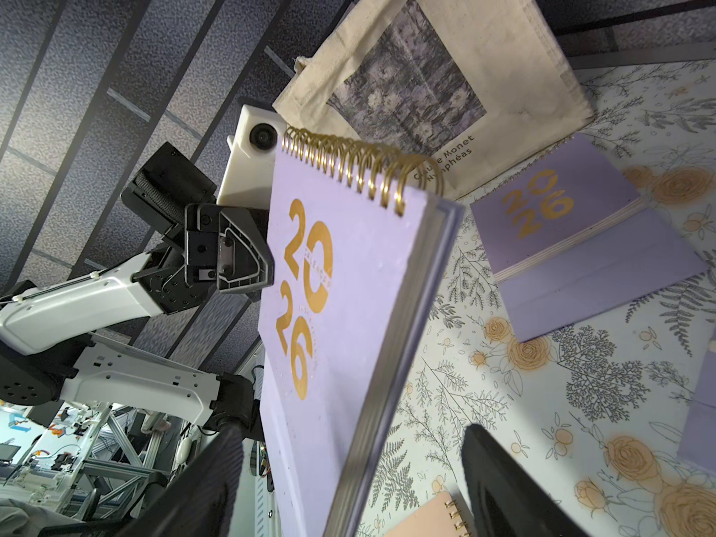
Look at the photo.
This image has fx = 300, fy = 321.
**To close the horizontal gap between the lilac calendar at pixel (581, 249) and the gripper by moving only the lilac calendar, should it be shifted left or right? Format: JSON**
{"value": "left"}

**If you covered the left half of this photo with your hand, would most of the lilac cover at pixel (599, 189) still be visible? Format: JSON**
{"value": "yes"}

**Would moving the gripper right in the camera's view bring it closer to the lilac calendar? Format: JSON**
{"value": "yes"}

